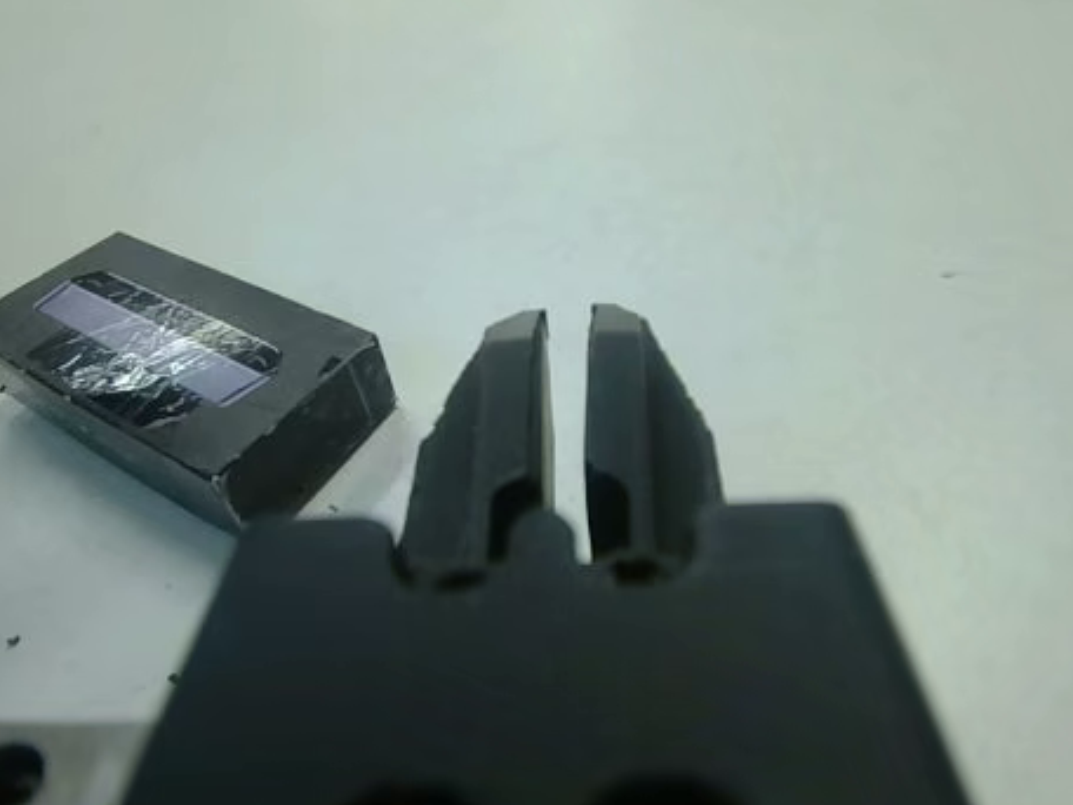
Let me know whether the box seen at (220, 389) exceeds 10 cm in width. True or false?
False.
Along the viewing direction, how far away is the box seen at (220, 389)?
About 17.8 cm.
